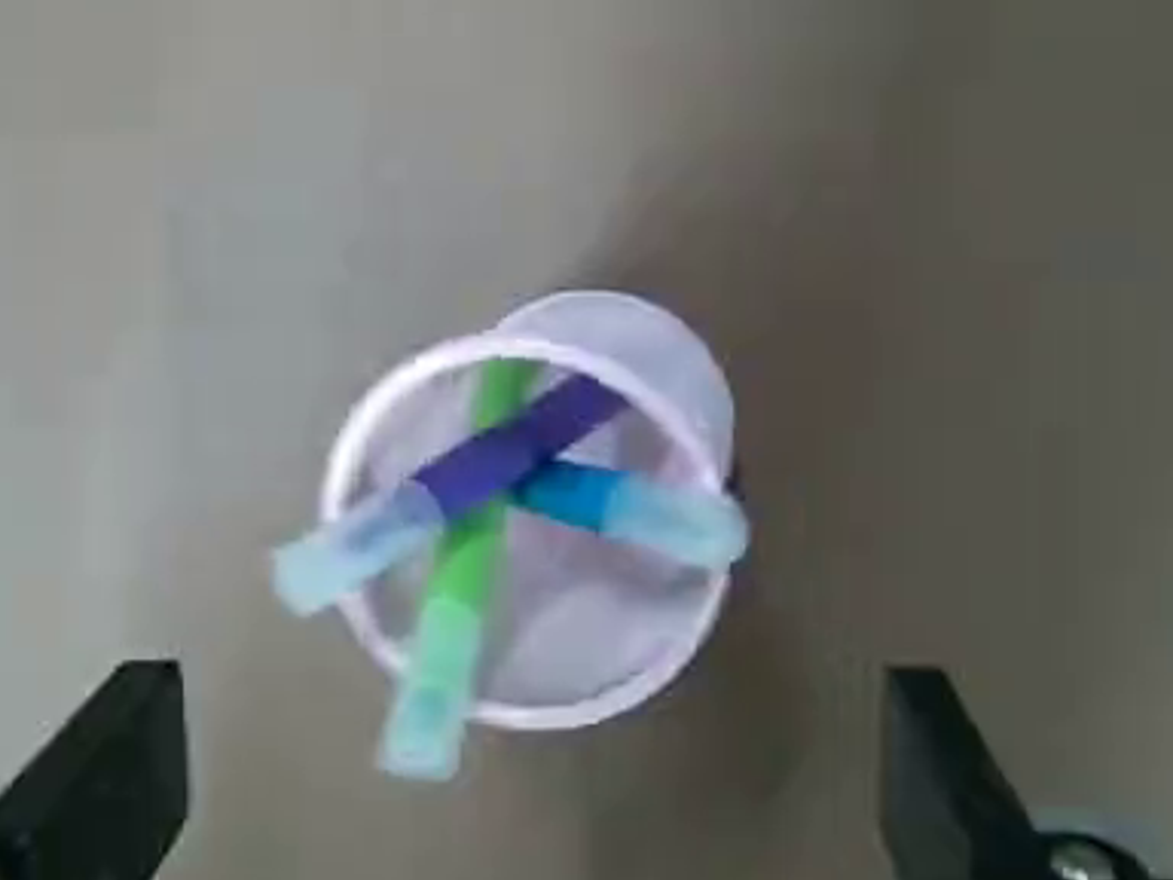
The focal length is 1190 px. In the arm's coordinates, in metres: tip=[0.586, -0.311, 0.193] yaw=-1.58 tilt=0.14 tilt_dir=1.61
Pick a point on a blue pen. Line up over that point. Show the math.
Blue pen: pixel (697, 527)
Going straight down, the gripper lands at: (641, 465)
Error right in the image ≈ 0.013 m
Error up in the image ≈ -0.010 m
Image right, in the arm's axes = (cos(yaw), sin(yaw)) = (cos(-1.58), sin(-1.58)) = (-0.009, -1.000)
Image up, in the arm's axes = (-sin(yaw), cos(yaw)) = (1.000, -0.009)
Move = error right · image right + error up · image up = 0.013 · (-0.009, -1.000) + (-0.010) · (1.000, -0.009) = (-0.010, -0.013) m
Goal = tip + move = (0.586, -0.311) + (-0.010, -0.013) = (0.576, -0.324) m
Distance to move = √((-0.010)² + (-0.013)²) = 0.016 m
Lined up before the move (within 0.02 m)? 0.016 < 0.02, so yes
